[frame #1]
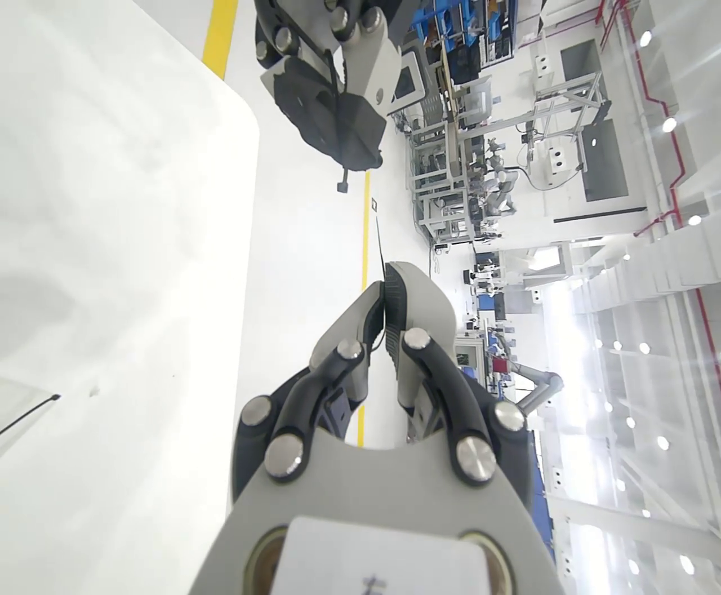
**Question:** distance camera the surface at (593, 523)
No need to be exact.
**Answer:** 4.2 m

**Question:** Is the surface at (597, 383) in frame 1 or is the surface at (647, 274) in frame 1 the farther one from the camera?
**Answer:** The surface at (597, 383) in frame 1

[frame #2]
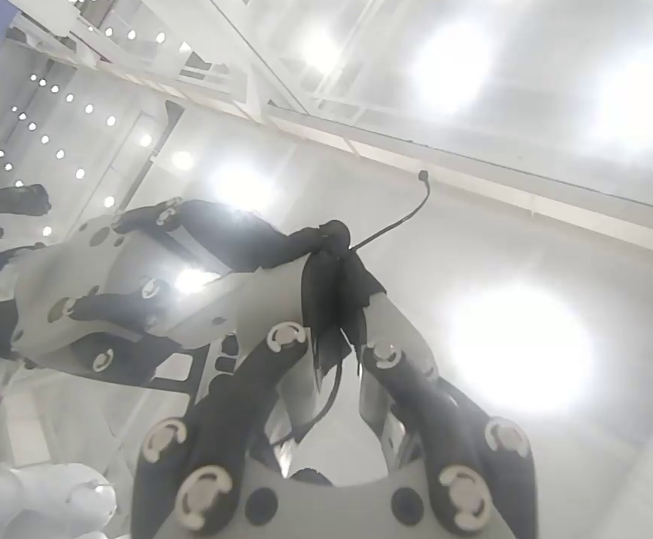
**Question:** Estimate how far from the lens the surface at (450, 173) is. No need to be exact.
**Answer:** 3.8 m

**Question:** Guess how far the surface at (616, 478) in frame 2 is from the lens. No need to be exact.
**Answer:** 3.6 m

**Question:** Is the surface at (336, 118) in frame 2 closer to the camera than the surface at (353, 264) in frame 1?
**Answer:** No

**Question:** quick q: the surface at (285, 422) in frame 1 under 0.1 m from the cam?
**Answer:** Yes

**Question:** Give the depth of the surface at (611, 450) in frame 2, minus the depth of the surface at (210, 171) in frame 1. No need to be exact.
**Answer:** 3.2 m

